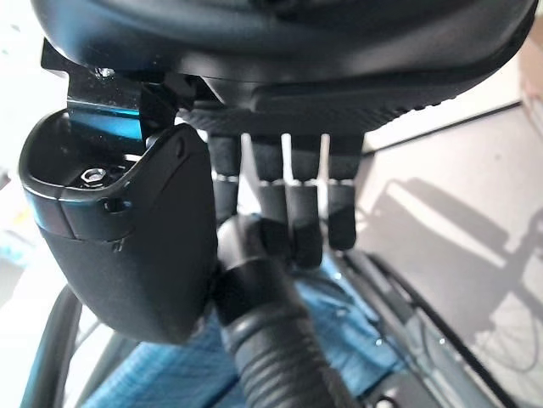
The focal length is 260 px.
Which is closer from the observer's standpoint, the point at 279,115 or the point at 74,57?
the point at 74,57

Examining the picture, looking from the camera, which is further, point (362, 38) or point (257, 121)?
point (257, 121)

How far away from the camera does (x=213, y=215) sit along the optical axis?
0.083 m

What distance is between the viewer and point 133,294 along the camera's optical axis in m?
0.065

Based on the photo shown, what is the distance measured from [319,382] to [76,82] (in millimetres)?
92

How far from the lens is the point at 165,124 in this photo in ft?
0.198

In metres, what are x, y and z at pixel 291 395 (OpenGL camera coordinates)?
(0.005, -0.048, -0.067)

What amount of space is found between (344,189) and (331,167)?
0.55 inches

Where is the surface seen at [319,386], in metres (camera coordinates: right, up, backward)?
(0.013, -0.046, -0.068)

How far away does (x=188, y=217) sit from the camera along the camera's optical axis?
0.229 ft

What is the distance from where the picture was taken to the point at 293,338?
0.240 feet

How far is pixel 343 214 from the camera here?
0.416 feet

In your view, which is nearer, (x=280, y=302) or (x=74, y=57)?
(x=74, y=57)

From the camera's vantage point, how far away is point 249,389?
0.071 metres

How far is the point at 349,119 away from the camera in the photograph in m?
0.080

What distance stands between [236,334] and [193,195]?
0.146 ft

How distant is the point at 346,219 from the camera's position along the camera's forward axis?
0.417 feet

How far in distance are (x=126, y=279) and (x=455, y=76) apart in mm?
89

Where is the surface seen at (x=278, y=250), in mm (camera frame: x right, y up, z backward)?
(4, -17, -117)

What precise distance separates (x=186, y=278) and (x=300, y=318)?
1.47 inches

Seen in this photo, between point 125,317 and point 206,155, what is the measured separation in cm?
5.2
